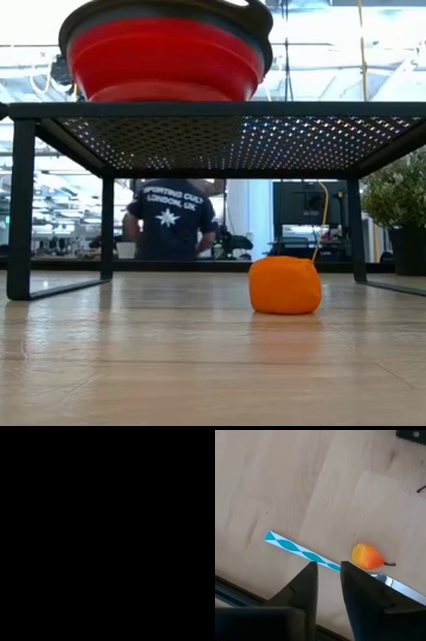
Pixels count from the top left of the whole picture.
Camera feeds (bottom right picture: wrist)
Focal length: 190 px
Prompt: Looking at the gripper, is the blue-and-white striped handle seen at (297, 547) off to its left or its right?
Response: left

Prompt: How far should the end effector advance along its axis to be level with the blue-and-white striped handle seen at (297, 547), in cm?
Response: 12

